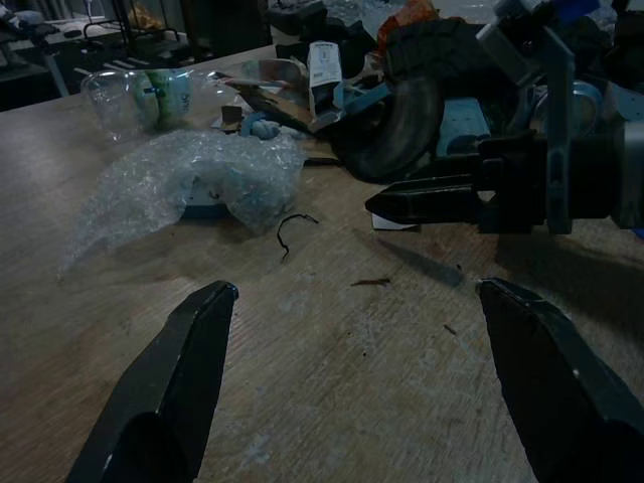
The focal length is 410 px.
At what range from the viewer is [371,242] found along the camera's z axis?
0.253m

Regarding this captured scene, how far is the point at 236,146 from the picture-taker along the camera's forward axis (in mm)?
280

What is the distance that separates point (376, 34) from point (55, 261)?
1.443 ft

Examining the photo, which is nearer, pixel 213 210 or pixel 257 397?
pixel 257 397

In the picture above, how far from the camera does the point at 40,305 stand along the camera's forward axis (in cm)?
21.5

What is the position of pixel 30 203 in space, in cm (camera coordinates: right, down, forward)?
(-21.9, -2.5, 29.7)

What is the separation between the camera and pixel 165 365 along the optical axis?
7.0 centimetres

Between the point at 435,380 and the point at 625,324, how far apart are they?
103mm

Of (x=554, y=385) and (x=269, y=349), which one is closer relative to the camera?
(x=554, y=385)

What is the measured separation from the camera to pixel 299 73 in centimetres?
42.8

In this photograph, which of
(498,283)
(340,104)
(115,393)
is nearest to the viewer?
(115,393)

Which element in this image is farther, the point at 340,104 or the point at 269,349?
the point at 340,104

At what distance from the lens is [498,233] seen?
255mm

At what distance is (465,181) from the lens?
233 millimetres

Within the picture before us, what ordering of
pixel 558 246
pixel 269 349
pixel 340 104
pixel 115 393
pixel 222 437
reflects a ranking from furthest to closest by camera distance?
1. pixel 340 104
2. pixel 558 246
3. pixel 269 349
4. pixel 222 437
5. pixel 115 393

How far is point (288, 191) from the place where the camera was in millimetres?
268

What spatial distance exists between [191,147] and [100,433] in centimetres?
23.1

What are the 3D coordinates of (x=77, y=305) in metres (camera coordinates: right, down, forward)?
(-0.133, 0.035, 0.215)

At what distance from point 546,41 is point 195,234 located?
21.9cm

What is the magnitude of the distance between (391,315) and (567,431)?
135 mm

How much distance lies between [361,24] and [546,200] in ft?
1.311

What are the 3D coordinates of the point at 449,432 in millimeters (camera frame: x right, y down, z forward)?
(45, 74, 156)

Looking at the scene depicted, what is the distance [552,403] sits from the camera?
2.94 inches
